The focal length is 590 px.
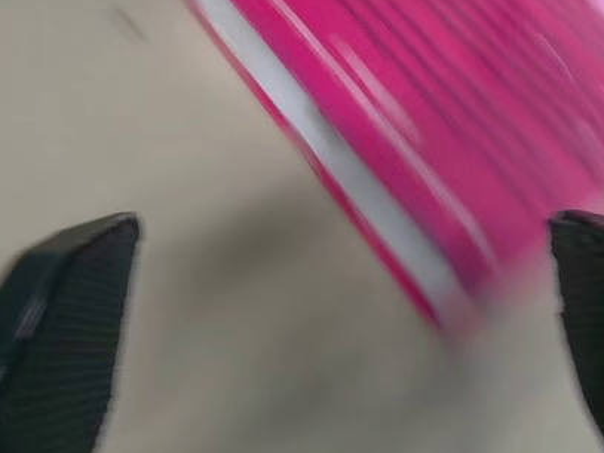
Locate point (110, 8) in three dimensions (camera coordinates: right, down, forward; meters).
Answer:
(-0.067, -0.076, 0.197)

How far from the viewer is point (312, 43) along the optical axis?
6.78 inches

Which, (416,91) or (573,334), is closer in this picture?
(573,334)

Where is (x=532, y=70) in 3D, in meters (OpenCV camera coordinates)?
(0.073, -0.050, 0.184)

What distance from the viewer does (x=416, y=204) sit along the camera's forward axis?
0.156 meters

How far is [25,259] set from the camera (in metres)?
0.075

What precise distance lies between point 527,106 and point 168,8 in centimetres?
12.6

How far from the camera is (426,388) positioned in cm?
15.4

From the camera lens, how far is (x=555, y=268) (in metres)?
0.099

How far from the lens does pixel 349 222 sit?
0.581ft

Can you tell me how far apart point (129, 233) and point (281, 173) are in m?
0.095

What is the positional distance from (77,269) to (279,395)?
0.254 ft

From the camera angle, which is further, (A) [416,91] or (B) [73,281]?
(A) [416,91]

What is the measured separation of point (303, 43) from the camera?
172mm

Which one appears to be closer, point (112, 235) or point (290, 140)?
point (112, 235)

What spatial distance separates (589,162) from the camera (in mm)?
172

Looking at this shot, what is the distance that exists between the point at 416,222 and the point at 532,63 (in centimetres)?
7.3

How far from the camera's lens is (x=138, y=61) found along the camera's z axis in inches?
7.46

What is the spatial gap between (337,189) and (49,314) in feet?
0.384

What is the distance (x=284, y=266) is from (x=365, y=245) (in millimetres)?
26

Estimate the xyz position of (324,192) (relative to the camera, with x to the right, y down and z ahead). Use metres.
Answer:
(0.007, -0.011, 0.181)
